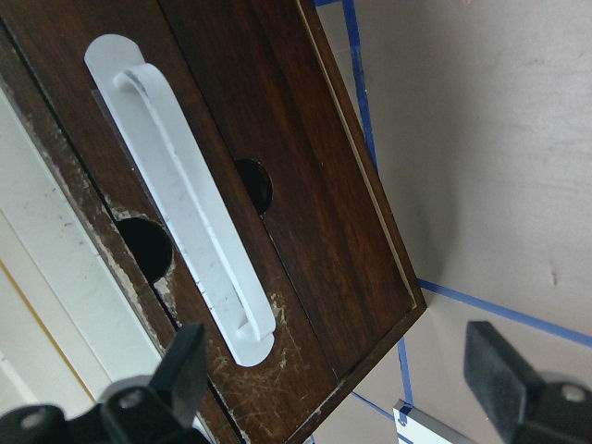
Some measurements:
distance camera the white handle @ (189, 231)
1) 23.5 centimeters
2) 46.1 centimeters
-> 1) 23.5 centimeters
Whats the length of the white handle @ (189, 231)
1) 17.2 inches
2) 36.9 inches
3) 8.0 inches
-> 3) 8.0 inches
